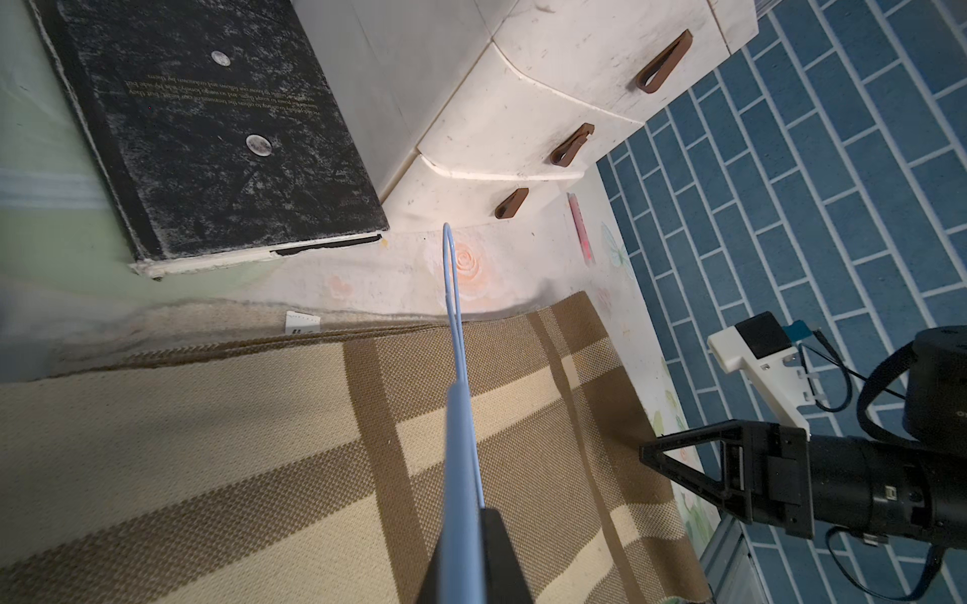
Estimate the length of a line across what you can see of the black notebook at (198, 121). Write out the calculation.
Physical size: about 16.0 cm
Endpoints: (97, 162), (322, 71)
Size in pixels = sqrt((322 - 97)^2 + (162 - 71)^2) = 243 px
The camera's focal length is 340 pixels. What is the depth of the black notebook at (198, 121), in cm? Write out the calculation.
Distance = focal length * physical size / size in pixels = 340 * 16.0 / 243 = 22.4 cm
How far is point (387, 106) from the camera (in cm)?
23.7
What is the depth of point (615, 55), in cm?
20.7
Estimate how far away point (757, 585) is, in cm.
56.3
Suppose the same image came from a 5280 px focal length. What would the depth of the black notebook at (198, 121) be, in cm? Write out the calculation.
Distance = focal length * physical size / size in pixels = 5280 * 16.0 / 243 = 347.7 cm
